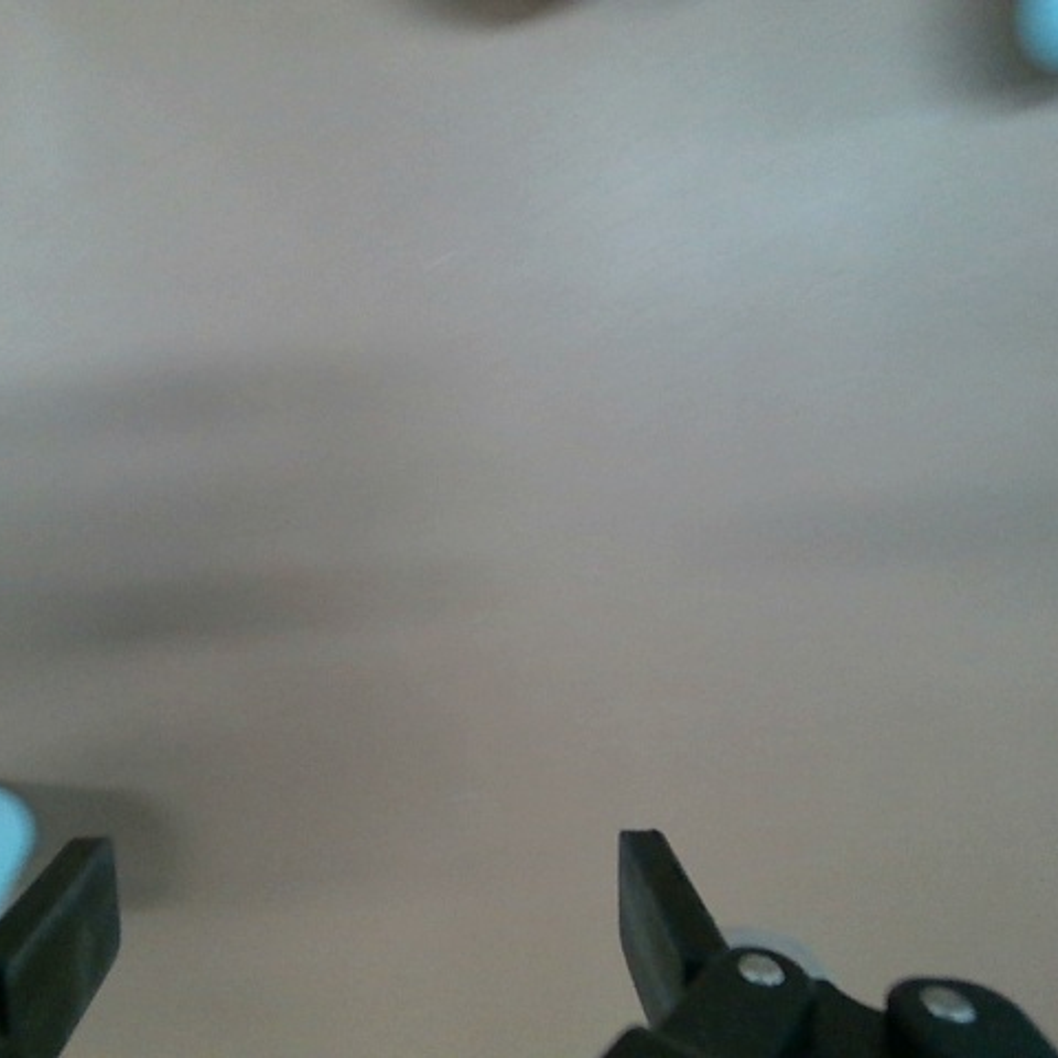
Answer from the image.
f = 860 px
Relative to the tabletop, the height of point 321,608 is 0.0 centimeters.
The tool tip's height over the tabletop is 26.2 centimeters.
